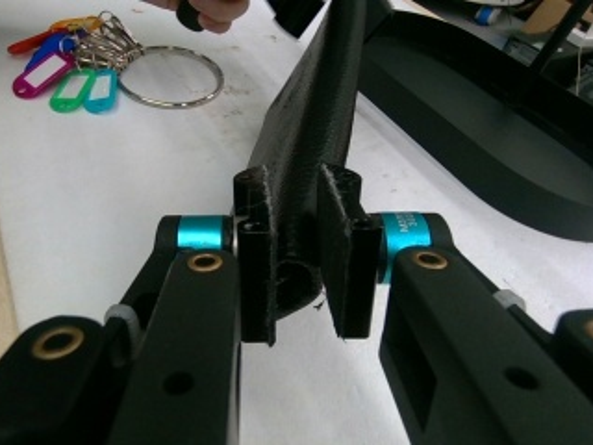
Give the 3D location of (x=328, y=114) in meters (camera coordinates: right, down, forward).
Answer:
(0.012, -0.042, 0.158)

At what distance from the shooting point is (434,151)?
0.309 metres

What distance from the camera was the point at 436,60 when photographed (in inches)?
17.33

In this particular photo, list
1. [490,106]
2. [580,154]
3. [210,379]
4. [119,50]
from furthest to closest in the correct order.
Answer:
[490,106] → [580,154] → [119,50] → [210,379]

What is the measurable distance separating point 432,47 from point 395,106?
16.7 cm

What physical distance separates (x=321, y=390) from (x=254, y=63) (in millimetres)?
284

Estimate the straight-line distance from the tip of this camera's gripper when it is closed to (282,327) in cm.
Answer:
8.8

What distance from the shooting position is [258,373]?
17.2 centimetres

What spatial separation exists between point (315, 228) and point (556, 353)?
0.205ft

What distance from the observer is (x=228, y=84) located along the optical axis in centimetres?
32.4

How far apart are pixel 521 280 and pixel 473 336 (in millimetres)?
214

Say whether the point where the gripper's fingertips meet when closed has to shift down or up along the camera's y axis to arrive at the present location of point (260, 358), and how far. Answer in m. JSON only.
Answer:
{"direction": "down", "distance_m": 0.054}

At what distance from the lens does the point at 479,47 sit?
419 mm

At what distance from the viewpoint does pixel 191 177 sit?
0.243 m

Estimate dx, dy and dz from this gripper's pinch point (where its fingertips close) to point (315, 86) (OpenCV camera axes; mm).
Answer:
(9, -63, 57)

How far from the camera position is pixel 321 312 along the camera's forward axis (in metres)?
0.200

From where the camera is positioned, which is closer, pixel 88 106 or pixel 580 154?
pixel 88 106

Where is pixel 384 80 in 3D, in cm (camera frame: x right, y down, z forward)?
(7.0, -11.4, 33.0)

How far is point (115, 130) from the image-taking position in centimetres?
25.6

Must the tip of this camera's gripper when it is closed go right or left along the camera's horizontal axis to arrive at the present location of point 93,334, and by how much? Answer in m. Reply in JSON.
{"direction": "left", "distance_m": 0.028}

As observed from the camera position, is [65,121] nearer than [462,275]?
No

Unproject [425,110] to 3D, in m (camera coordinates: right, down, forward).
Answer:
(0.094, -0.083, 0.305)

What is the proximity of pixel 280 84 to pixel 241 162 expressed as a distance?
0.111m

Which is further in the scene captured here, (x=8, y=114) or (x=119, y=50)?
(x=119, y=50)

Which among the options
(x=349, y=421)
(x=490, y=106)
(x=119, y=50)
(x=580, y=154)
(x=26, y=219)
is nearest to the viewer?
(x=349, y=421)

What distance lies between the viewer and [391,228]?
90 mm

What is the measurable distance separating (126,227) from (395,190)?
172mm
